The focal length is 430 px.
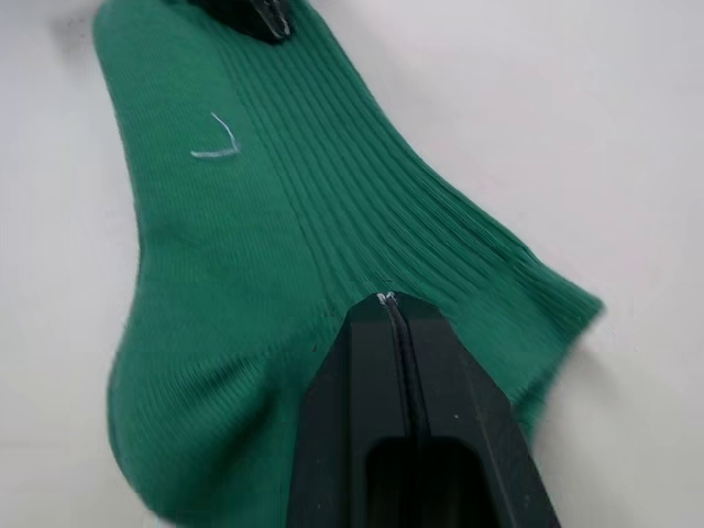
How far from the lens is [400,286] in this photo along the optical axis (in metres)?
0.104

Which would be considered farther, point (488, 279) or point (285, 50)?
point (285, 50)

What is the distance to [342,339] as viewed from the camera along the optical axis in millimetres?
73

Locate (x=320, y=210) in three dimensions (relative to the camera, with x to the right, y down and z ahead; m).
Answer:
(-0.009, -0.014, 0.117)

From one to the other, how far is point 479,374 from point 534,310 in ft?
0.119

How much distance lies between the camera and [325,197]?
0.120 m

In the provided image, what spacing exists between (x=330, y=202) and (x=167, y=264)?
0.045m

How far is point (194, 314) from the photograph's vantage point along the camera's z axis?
3.63 inches

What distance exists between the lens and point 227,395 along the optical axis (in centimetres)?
7.6

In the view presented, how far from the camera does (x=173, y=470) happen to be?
0.228 feet

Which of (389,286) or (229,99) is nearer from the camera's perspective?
(389,286)

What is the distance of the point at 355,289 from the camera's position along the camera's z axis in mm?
103

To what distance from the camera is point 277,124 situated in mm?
137

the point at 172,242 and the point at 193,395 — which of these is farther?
the point at 172,242

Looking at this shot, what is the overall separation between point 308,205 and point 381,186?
0.021 metres

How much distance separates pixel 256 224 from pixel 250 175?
19 millimetres

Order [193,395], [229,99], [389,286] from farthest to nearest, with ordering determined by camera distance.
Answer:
[229,99], [389,286], [193,395]

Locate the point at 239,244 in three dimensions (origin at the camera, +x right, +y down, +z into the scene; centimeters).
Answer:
(-2.9, -0.4, 10.9)

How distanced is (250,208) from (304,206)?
15 mm

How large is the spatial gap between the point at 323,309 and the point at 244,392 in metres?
0.029

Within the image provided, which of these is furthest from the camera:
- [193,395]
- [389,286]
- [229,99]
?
[229,99]

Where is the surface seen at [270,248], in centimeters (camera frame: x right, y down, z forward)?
(-2.1, -0.3, 11.0)

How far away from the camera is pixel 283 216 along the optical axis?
0.116 m
